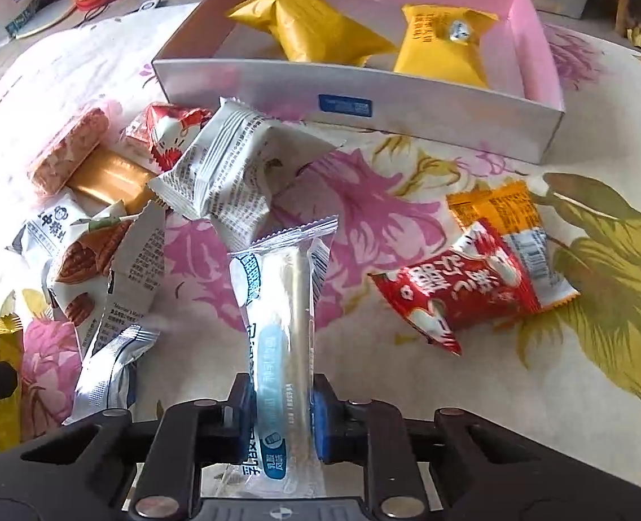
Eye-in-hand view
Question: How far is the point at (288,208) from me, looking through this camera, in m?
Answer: Somewhere near 0.224 m.

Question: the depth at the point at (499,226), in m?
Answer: I'd say 0.199 m.

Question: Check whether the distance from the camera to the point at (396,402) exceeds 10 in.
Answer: no

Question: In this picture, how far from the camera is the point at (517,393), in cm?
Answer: I'd estimate 17.0 cm.

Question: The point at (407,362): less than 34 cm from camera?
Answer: yes

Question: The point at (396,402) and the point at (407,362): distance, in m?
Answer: Approximately 0.019 m.

